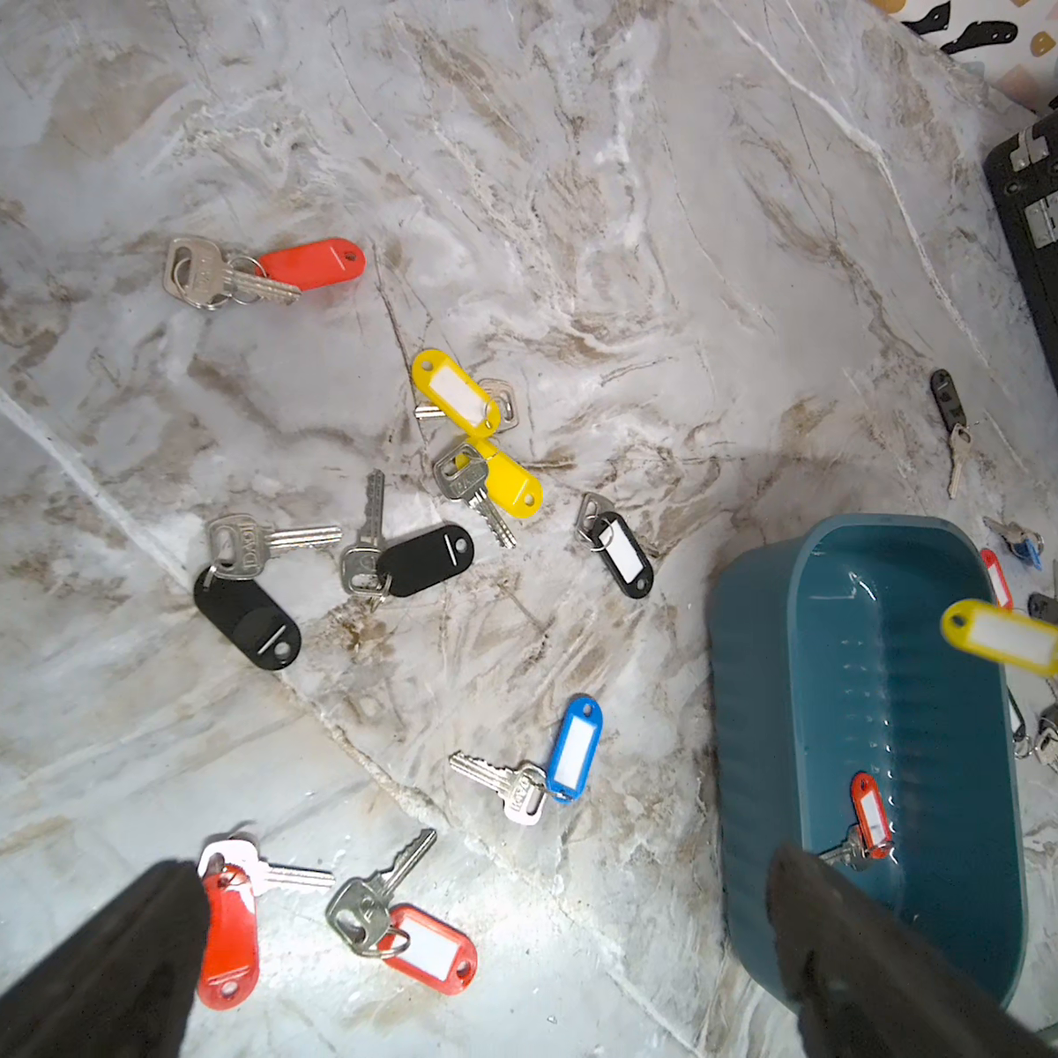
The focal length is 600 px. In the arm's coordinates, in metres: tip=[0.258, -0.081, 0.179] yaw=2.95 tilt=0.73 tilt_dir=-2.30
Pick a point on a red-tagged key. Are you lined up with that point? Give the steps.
Red-tagged key: at (330, 262)
Spot straight below the gripper: (320, 736)
Gap right in the image ≈ -0.005 m
Gap up in the image ≈ 0.192 m
Image right, in the arm's axes = (cos(yaw), sin(yaw)) = (cos(2.95), sin(2.95)) = (-0.982, 0.190)
Image up, in the arm's axes = (-sin(yaw), cos(yaw)) = (-0.190, -0.982)
Move = gap right × image right + gap up × image up = -0.005 × (-0.982, 0.190) + 0.192 × (-0.190, -0.982) = (-0.032, -0.189) m
New position = tip + move = (0.258, -0.081) + (-0.032, -0.189) = (0.226, -0.270) m
Length of the move = √((-0.032)² + (-0.189)²) = 0.192 m
Lined up (within 0.02 m)? 0.192 ≥ 0.02, so no
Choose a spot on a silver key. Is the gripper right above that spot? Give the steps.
Silver key: at (458, 472)
Spot straight below the gripper: (320, 736)
Gap right in the image ≈ 0.058 m
Gap up in the image ≈ 0.110 m
Image right, in the arm's axes = (cos(yaw), sin(yaw)) = (cos(2.95), sin(2.95)) = (-0.982, 0.190)
Image up, in the arm's axes = (-sin(yaw), cos(yaw)) = (-0.190, -0.982)
Move = gap right × image right + gap up × image up = 0.058 × (-0.982, 0.190) + 0.110 × (-0.190, -0.982) = (-0.078, -0.097) m
New position = tip + move = (0.258, -0.081) + (-0.078, -0.097) = (0.180, -0.178) m
Length of the move = √((-0.078)² + (-0.097)²) = 0.124 m
Lined up (within 0.02 m)? 0.124 ≥ 0.02, so no
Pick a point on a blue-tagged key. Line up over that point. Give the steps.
Blue-tagged key: at (582, 725)
Spot straight below the gripper: (320, 736)
Gap right in the image ≈ 0.124 m
Gap up in the image ≈ -0.002 m
Image right, in the arm's axes = (cos(yaw), sin(yaw)) = (cos(2.95), sin(2.95)) = (-0.982, 0.190)
Image up, in the arm's axes = (-sin(yaw), cos(yaw)) = (-0.190, -0.982)
Move = gap right × image right + gap up × image up = 0.124 × (-0.982, 0.190) + (-0.002) × (-0.190, -0.982) = (-0.121, 0.026) m
New position = tip + move = (0.258, -0.081) + (-0.121, 0.026) = (0.137, -0.055) m
Length of the move = √((-0.121)² + 0.026²) = 0.124 m
Lined up to begin with (within 0.02 m)? 0.124 ≥ 0.02, so no
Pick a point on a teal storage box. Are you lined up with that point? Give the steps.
Teal storage box: at (846, 692)
Spot straight below the gripper: (320, 736)
Gap right in the image ≈ 0.314 m
Gap up in the image ≈ 0.006 m
Image right, in the arm's axes = (cos(yaw), sin(yaw)) = (cos(2.95), sin(2.95)) = (-0.982, 0.190)
Image up, in the arm's axes = (-sin(yaw), cos(yaw)) = (-0.190, -0.982)
Move = gap right × image right + gap up × image up = 0.314 × (-0.982, 0.190) + 0.006 × (-0.190, -0.982) = (-0.309, 0.054) m
New position = tip + move = (0.258, -0.081) + (-0.309, 0.054) = (-0.051, -0.027) m
Length of the move = √((-0.309)² + 0.054²) = 0.314 m
Lined up (within 0.02 m)? 0.314 ≥ 0.02, so no
